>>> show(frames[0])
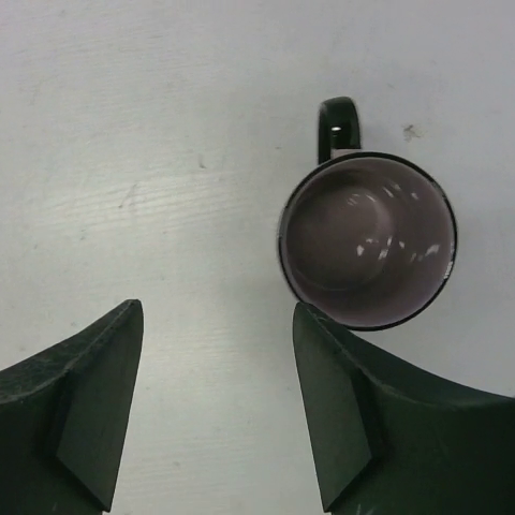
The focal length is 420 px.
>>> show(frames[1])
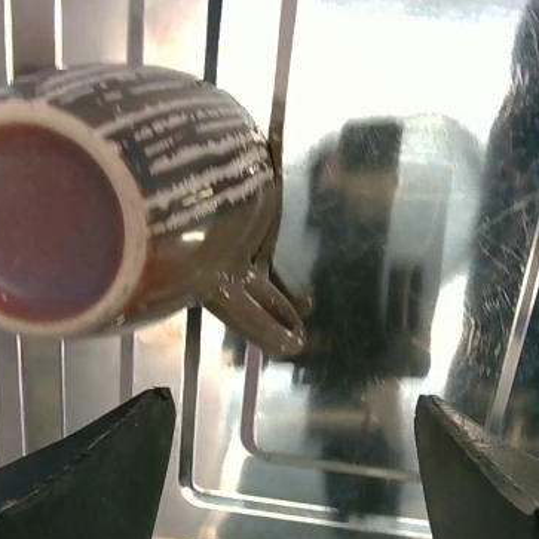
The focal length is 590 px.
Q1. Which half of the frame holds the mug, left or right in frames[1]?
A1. left

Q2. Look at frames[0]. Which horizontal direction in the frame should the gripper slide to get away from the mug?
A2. left

